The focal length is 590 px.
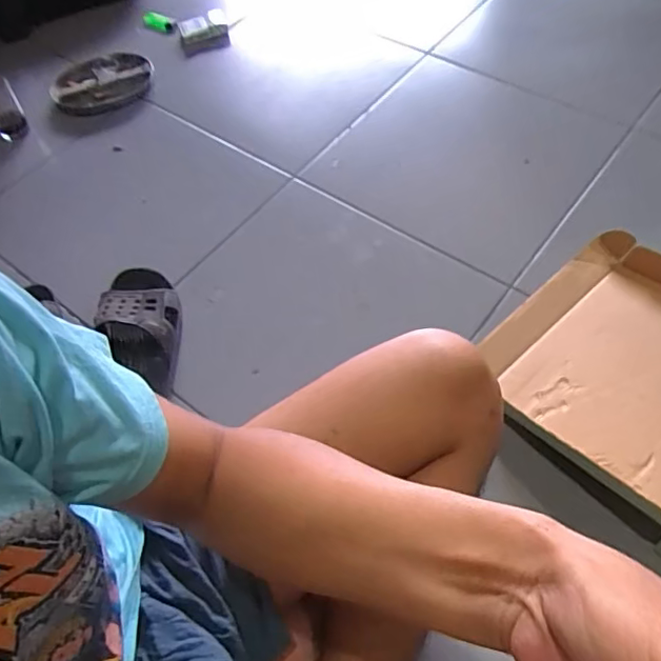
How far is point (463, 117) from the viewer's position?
40.31 inches

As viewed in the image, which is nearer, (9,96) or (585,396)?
(585,396)

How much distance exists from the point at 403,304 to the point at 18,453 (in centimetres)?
62.3

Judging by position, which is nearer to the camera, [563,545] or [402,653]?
[563,545]

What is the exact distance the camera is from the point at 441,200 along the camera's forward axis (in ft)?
3.336

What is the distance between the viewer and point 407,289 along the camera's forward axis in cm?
84.1

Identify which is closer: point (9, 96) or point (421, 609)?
point (421, 609)

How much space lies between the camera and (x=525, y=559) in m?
0.248

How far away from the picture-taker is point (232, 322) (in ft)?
2.794

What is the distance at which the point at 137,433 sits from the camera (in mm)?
325

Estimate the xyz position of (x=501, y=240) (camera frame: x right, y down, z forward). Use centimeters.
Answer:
(28.9, -15.2, 99.6)

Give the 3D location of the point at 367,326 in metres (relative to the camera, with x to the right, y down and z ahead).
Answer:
(0.053, -0.005, 0.832)

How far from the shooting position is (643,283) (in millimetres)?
783

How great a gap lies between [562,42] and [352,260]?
71.2 centimetres

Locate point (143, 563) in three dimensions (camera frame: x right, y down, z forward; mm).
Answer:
(-156, 195, 492)

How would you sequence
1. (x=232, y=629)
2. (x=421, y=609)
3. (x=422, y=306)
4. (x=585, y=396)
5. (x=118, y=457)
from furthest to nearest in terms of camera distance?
(x=422, y=306), (x=585, y=396), (x=232, y=629), (x=118, y=457), (x=421, y=609)

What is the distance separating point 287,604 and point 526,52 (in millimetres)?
1146

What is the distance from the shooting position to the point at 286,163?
1.030m

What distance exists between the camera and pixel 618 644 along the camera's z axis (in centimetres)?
19.6

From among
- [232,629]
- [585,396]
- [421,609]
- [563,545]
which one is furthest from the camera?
[585,396]

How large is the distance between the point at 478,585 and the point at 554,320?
59.3 centimetres

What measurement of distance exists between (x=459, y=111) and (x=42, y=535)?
37.69 inches

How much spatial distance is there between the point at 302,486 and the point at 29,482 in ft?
0.466
